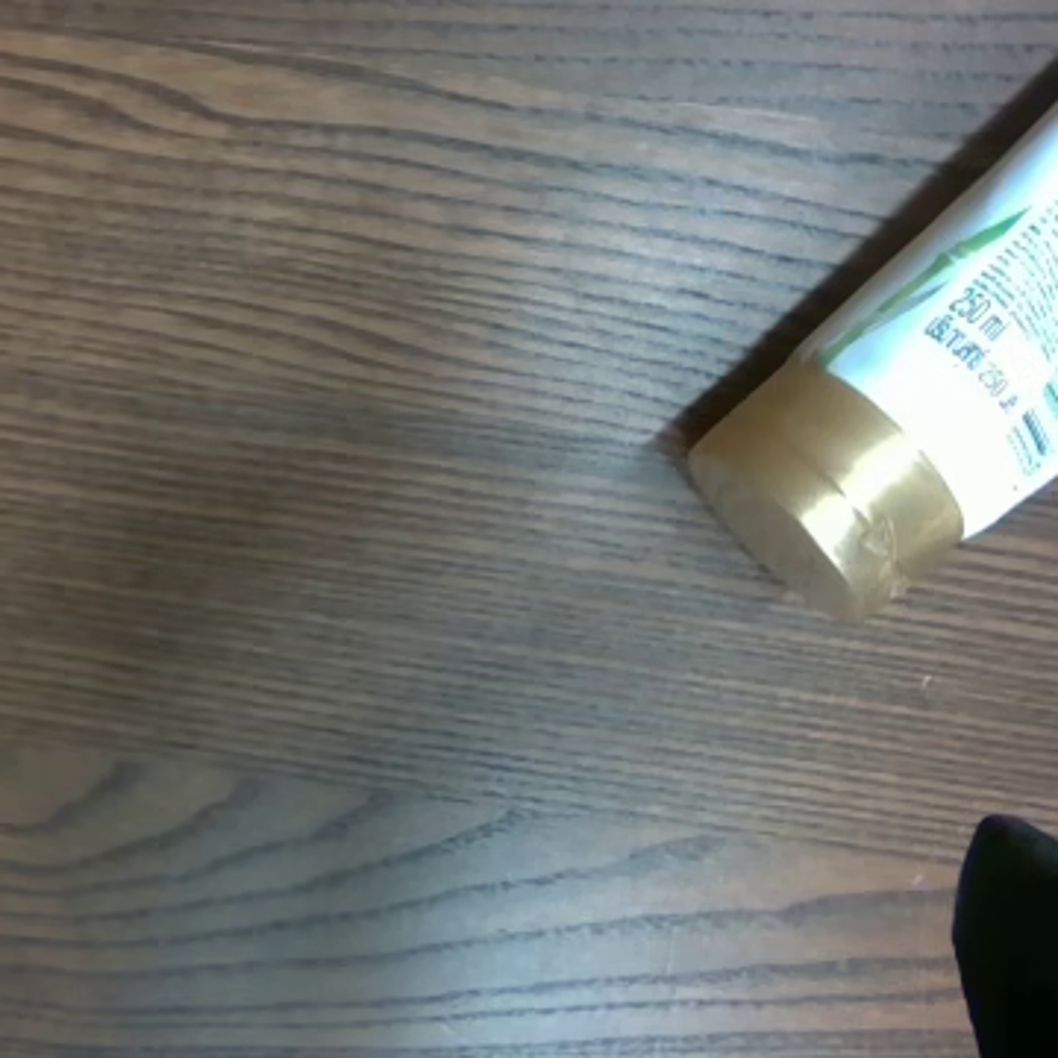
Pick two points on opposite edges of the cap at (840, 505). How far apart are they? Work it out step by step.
Physical span ≈ 4.5 cm
Edges: (741, 406), (913, 578)
Span in pixels = √((913 - 741)² + (578 - 406)²) = 243 px
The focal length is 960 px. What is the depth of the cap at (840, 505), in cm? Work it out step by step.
Depth = focal length × physical span / span in pixels = 960 × 4.5 / 243 = 17.8 cm
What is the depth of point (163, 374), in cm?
21.7
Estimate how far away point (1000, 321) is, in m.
0.169
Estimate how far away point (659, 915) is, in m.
0.236
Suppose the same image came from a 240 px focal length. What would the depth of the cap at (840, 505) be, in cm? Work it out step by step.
Depth = focal length × physical span / span in pixels = 240 × 4.5 / 243 = 4.4 cm
